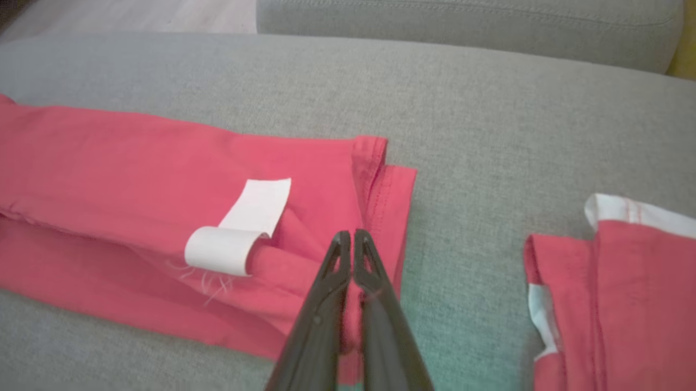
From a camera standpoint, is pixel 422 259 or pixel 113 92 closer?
pixel 422 259

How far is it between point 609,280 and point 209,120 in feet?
0.84

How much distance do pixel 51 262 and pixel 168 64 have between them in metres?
0.20

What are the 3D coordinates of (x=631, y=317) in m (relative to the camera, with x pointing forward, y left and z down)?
(0.097, -0.108, 0.039)

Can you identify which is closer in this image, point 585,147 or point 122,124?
point 585,147

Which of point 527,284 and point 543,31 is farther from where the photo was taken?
point 543,31

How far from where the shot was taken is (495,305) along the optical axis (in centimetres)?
13.3

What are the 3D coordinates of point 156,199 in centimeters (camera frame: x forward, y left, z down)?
(15.0, 11.0, -1.0)

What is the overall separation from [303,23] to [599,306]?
426mm

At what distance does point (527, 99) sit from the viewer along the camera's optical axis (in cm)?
19.0

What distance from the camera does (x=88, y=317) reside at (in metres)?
0.15

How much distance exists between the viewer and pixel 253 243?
9.9 cm

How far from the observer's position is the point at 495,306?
132 mm

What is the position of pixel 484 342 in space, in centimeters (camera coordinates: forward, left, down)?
(12.7, -6.5, 6.0)

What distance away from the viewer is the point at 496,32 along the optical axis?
0.30 meters

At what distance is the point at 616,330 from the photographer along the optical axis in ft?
0.32

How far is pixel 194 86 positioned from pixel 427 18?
0.27 m

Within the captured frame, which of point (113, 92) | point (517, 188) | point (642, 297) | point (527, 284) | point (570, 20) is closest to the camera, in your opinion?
point (642, 297)

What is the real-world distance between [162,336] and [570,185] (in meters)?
0.25

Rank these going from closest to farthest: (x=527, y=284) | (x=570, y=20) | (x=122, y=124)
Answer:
1. (x=527, y=284)
2. (x=122, y=124)
3. (x=570, y=20)

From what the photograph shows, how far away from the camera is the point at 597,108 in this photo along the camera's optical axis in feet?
0.60

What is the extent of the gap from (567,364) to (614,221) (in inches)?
2.62

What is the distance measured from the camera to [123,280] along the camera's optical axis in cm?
14.9
